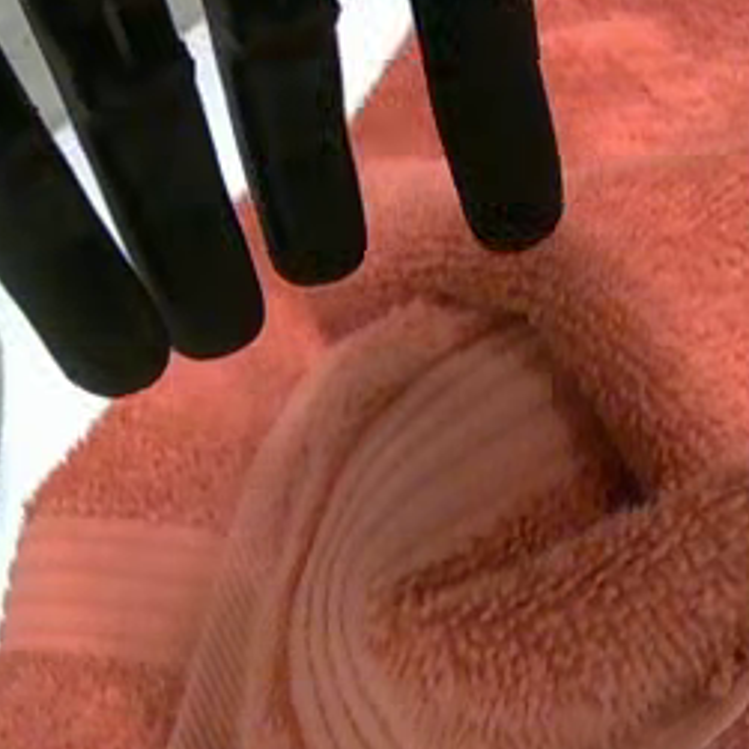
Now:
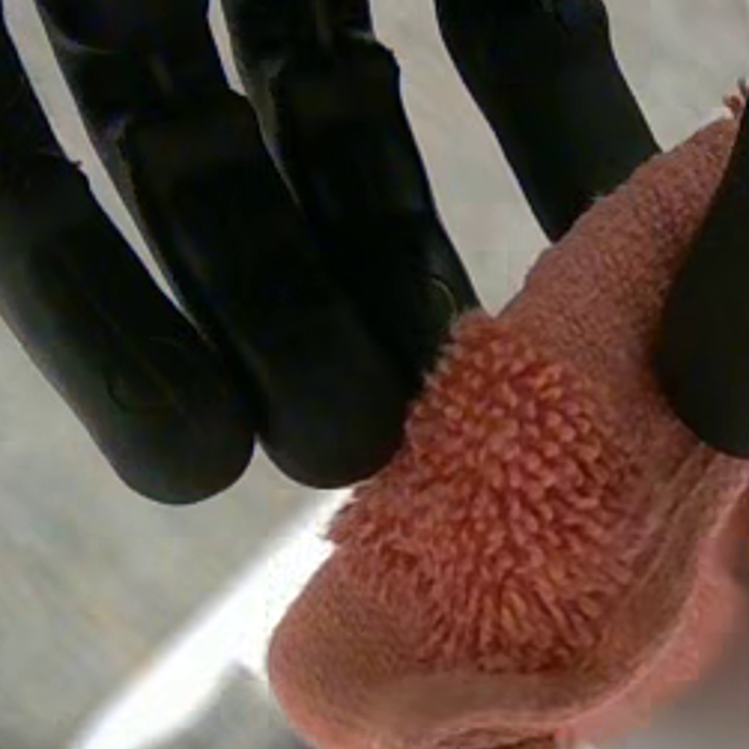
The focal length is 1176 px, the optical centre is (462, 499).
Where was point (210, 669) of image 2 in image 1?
out of view
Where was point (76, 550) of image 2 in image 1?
out of view
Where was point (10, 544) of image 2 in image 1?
out of view
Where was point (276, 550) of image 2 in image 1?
out of view
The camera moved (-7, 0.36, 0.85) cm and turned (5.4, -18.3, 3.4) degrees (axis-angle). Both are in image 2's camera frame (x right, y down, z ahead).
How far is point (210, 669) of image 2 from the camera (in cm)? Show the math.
In image 1: out of view, so can't triangulate
Estimated depth ≈ 56.7 cm
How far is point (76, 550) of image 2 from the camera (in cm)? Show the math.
In image 1: out of view, so can't triangulate
Estimated depth ≈ 60.6 cm
